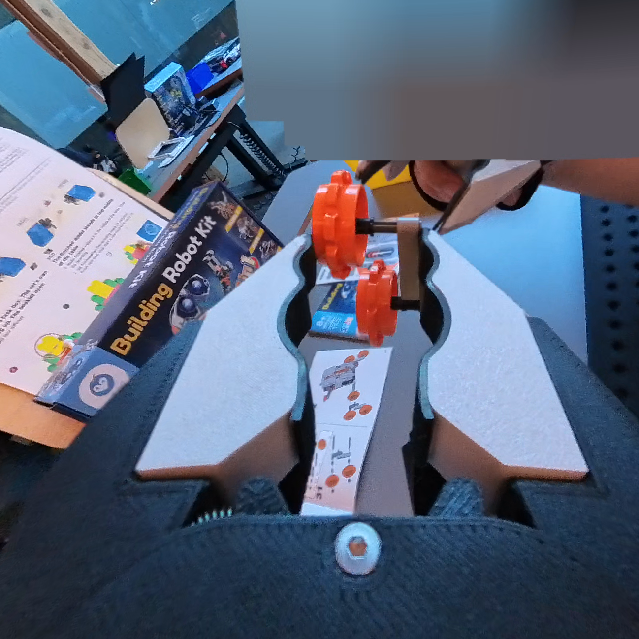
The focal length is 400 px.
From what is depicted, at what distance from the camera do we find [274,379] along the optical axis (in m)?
0.08

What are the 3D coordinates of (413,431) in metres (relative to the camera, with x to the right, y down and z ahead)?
(0.100, 0.111, 0.412)

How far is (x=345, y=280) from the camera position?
61.9cm

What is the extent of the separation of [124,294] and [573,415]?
496 mm

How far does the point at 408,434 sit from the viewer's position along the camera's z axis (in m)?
0.42

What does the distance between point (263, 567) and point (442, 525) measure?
2.3 centimetres

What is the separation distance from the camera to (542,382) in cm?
7.4

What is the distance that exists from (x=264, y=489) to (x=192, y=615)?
1.7cm

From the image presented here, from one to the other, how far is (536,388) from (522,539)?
0.03 metres

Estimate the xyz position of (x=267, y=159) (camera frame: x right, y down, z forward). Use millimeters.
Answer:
(-335, -1108, 2663)

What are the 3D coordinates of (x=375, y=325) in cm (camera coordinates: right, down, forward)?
(2.3, 0.2, 15.4)

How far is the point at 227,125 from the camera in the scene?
7.329 feet

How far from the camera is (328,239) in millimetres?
130

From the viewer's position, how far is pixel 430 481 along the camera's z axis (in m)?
0.37

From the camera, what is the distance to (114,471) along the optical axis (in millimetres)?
71

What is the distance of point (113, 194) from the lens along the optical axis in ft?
1.96

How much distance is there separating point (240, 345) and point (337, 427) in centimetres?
40.8
